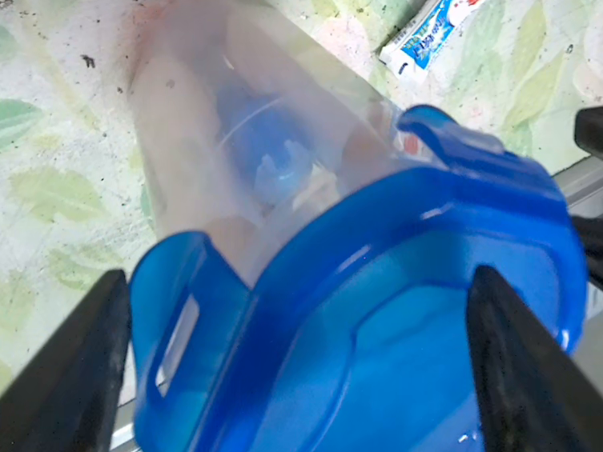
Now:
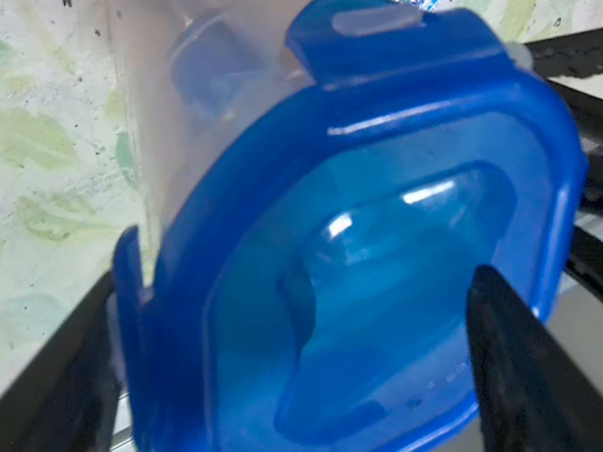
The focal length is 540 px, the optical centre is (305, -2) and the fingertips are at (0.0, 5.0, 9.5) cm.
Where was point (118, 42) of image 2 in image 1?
[140, 99]
